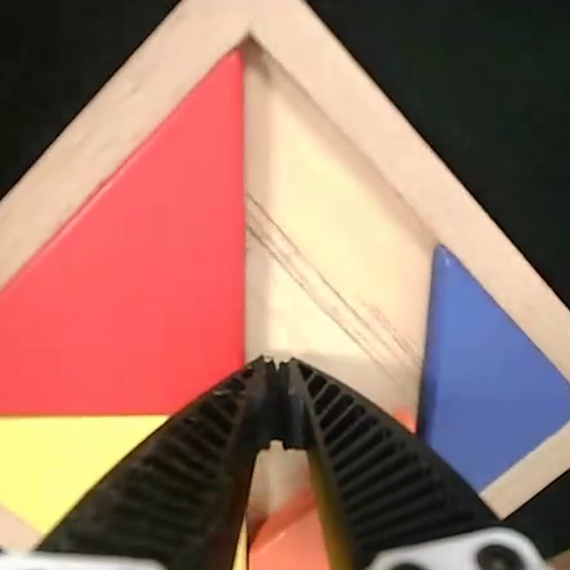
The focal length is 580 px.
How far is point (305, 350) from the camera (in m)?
0.128
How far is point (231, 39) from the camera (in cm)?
10.5
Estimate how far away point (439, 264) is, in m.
0.119
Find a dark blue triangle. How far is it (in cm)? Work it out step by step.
Location: (488, 372)
Endpoints: (421, 409), (515, 323)
Size in pixels = sqrt((515 - 421)**2 + (409 - 323)**2) = 127 px
True size ~ 2.8 cm
Distance = focal length * true size / size in pixels = 580 * 2.8 / 127 = 12.8 cm
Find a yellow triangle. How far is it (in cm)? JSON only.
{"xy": [35, 454], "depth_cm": 12.4}
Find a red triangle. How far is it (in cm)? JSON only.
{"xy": [112, 283], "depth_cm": 11.6}
